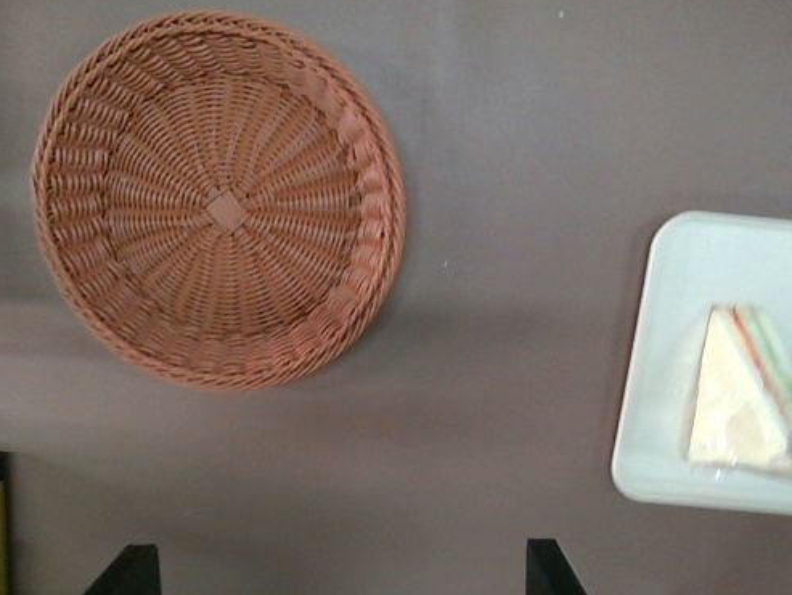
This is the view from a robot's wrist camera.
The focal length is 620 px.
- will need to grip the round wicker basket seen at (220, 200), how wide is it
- Around 0.291 meters
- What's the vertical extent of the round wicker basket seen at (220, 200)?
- Around 0.056 meters
